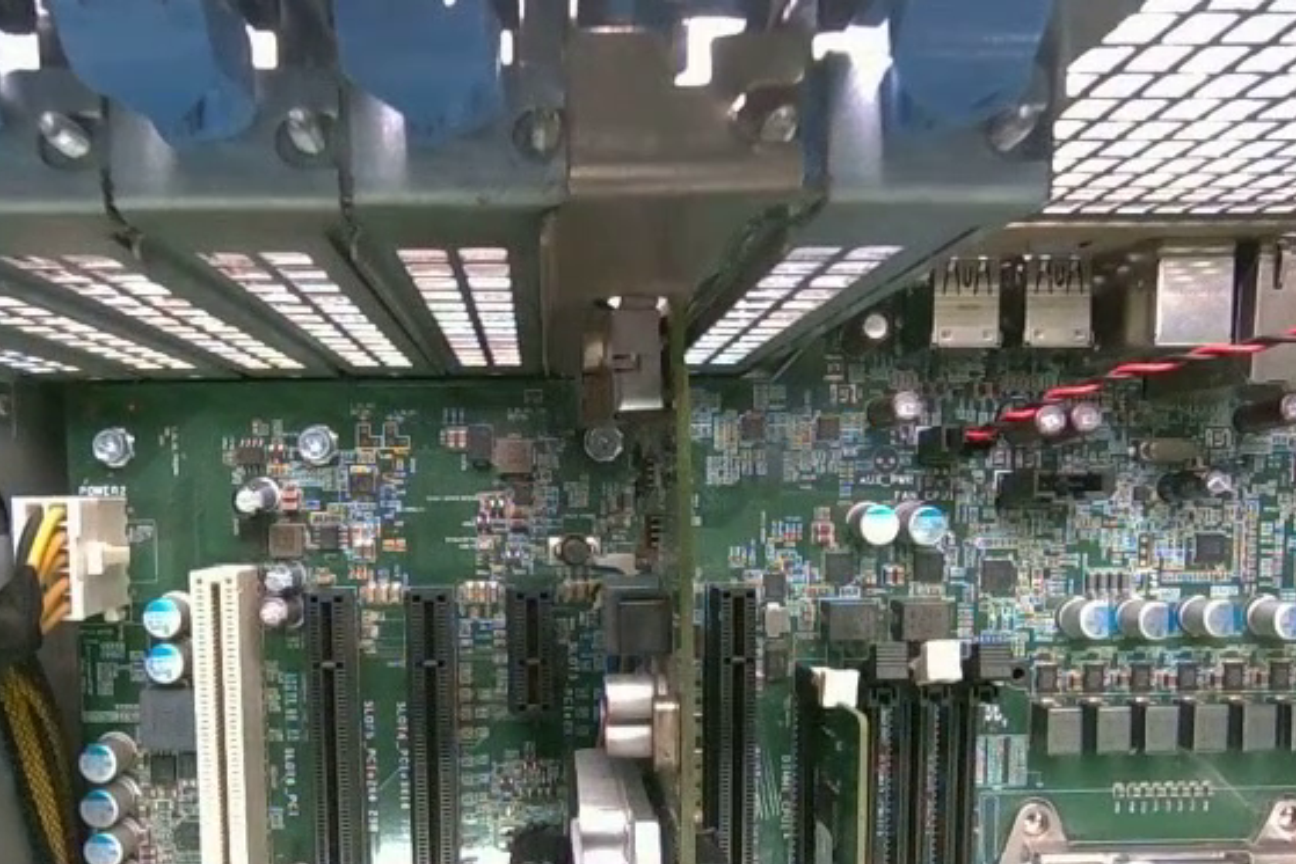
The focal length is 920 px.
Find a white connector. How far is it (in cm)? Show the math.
Location: (93, 550)
Endpoints: (70, 496), (70, 619)
Span in pixels = 619 - 496 = 123 px
Actual span ~ 2.3 cm
Distance from the camera = focal length * actual span / span in pixels = 920 * 2.3 / 123 = 17.2 cm
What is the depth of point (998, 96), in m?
0.07
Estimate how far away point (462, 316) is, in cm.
12.9
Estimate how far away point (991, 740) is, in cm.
19.5
